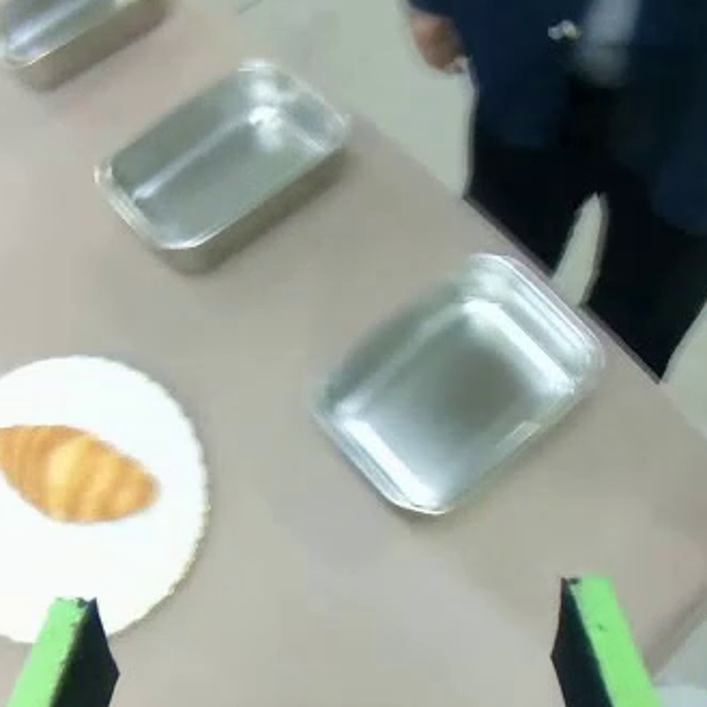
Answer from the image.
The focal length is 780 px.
The vertical direction in the picture that takes the white plate at (x=9, y=561) to the tray at (x=475, y=370) is up.
The horizontal direction the white plate at (x=9, y=561) must move in the image to reach the tray at (x=475, y=370) is right.
Since the tray at (x=475, y=370) won't move, the bread must go to the right in the image to meet it.
